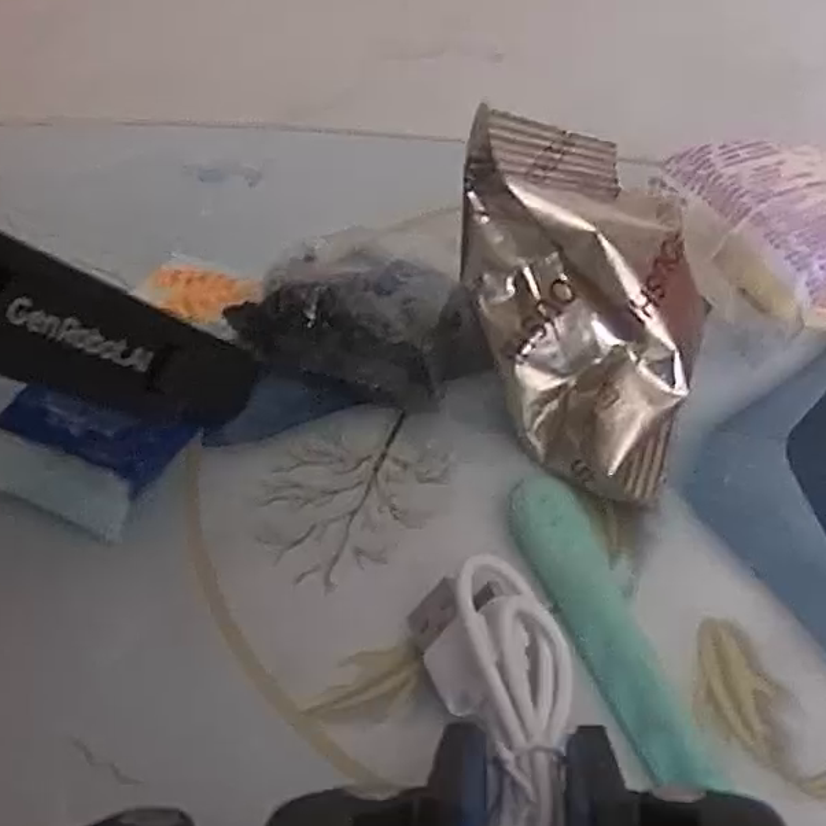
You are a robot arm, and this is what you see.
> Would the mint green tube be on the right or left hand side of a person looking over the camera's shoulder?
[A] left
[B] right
[B]
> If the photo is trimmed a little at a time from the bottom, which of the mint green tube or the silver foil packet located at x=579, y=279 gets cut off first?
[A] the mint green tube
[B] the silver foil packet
[A]
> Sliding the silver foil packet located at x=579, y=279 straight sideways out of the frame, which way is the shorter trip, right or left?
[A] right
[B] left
[A]
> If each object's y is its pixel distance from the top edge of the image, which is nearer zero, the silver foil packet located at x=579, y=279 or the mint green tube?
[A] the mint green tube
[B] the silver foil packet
[B]
